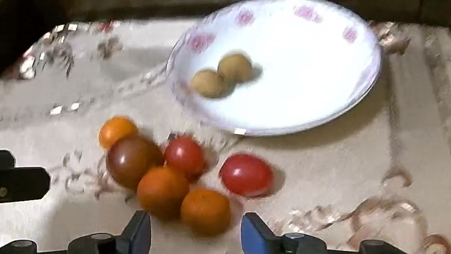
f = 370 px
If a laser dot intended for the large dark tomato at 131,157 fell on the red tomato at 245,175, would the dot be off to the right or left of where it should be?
right
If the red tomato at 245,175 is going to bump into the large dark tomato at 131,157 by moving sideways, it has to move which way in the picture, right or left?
left
